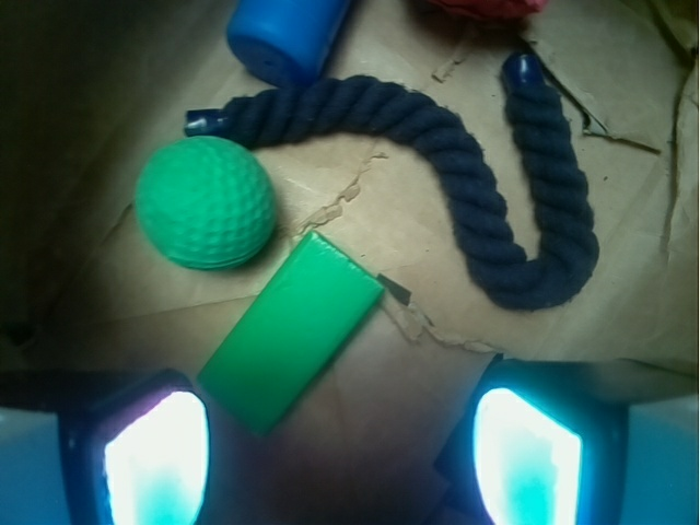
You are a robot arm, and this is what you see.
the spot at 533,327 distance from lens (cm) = 13
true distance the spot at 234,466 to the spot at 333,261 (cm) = 8
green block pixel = 290,329
